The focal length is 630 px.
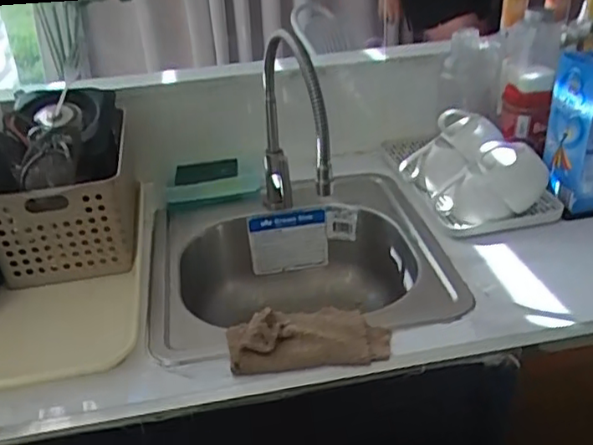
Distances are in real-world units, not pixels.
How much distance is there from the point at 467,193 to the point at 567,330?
0.769 ft

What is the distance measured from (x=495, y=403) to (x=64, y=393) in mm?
461

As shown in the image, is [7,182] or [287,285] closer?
[7,182]

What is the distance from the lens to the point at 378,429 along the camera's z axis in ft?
2.237

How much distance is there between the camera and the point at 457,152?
869 millimetres

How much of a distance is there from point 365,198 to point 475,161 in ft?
0.631

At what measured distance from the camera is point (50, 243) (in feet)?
2.449

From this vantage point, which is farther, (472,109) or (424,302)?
(472,109)

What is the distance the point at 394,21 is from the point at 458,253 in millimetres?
1693

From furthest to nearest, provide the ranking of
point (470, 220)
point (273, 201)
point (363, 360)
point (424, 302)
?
point (273, 201)
point (470, 220)
point (424, 302)
point (363, 360)

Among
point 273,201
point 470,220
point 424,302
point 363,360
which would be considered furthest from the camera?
point 273,201

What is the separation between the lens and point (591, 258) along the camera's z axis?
0.789 m

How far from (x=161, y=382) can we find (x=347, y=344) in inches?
7.62

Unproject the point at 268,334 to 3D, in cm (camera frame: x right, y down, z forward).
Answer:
(-2.8, 11.5, 64.6)

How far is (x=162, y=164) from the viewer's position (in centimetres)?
96.8

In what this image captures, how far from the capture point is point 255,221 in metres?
0.908

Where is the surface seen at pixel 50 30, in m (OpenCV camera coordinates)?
(-0.691, -0.539, 1.764)

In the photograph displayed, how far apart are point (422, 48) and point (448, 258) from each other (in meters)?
0.425

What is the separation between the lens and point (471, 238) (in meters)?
0.821

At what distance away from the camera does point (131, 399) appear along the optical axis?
2.017ft

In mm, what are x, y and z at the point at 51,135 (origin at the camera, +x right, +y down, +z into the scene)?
(-271, -97, 694)

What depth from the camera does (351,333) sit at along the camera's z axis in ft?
2.162

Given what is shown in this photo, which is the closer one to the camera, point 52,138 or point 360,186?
point 52,138
